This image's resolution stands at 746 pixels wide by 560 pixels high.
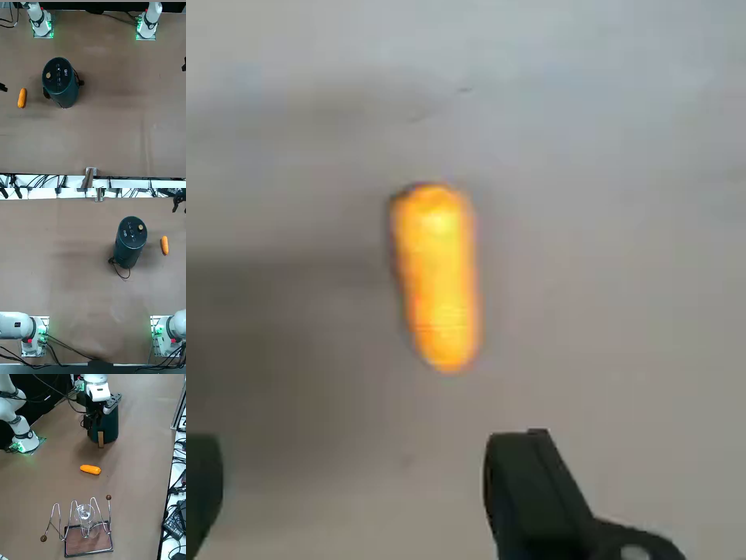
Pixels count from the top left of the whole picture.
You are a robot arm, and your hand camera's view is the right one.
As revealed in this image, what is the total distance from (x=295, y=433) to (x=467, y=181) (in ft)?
0.767

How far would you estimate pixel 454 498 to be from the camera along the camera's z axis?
50.7 centimetres

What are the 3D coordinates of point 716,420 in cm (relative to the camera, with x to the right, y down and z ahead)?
(19.2, 10.9, 51.0)

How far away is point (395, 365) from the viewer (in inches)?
18.34

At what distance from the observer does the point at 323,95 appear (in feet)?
1.310

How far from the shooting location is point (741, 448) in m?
0.520

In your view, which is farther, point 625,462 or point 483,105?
point 625,462

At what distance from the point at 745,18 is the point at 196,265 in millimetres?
406

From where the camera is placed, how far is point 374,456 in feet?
1.601

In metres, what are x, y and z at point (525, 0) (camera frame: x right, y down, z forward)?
(0.038, -0.180, 0.396)

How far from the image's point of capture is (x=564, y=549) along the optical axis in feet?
0.337

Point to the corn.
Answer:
(435, 276)

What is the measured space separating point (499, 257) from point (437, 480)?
7.43 inches

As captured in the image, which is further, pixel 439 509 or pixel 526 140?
pixel 439 509

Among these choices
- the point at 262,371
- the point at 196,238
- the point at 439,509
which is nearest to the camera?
the point at 196,238

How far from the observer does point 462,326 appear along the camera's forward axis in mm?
423

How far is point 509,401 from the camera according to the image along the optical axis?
19.12 inches

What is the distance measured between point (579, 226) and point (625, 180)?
0.044 meters
